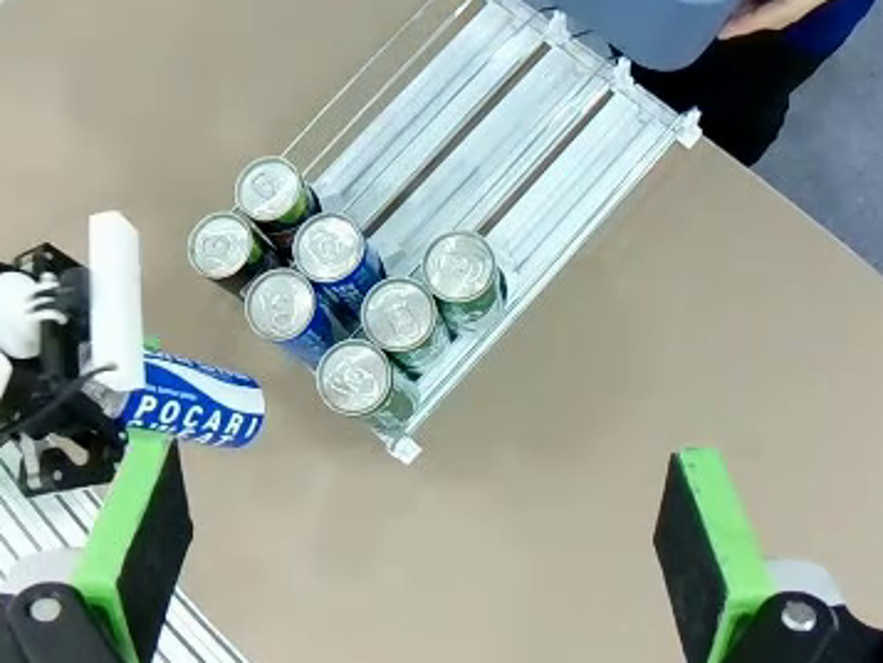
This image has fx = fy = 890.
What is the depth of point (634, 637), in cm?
63.7
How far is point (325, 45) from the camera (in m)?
0.84
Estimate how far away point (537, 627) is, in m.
0.65
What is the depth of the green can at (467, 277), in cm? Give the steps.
True size ≈ 4.7 cm
Endpoints: (434, 294), (496, 263)
Size in pixels = √((496 − 434)² + (294 − 263)²) = 69 px
Depth = focal length × true size ÷ size in pixels = 890 × 4.7 ÷ 69 = 60.6 cm
